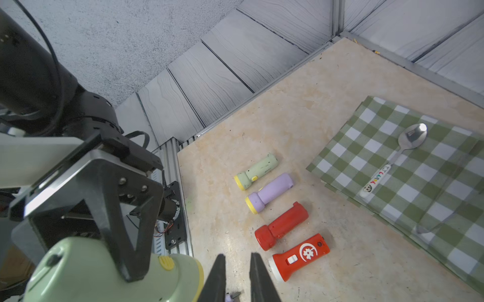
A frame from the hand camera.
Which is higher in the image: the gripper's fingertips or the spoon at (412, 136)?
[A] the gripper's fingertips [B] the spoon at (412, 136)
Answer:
B
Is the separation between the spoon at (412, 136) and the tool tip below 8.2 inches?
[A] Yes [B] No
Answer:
B
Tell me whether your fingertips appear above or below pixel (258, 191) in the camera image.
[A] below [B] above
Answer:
A
